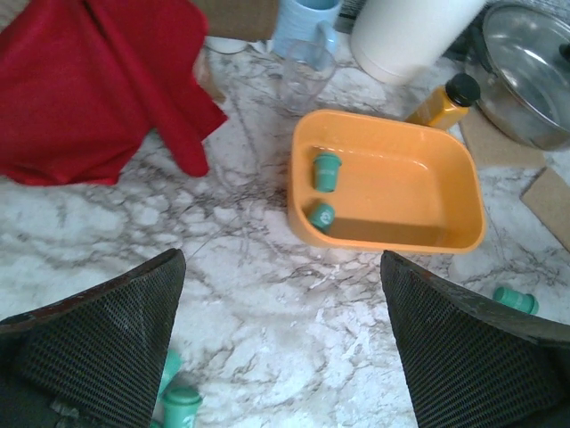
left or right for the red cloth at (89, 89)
left

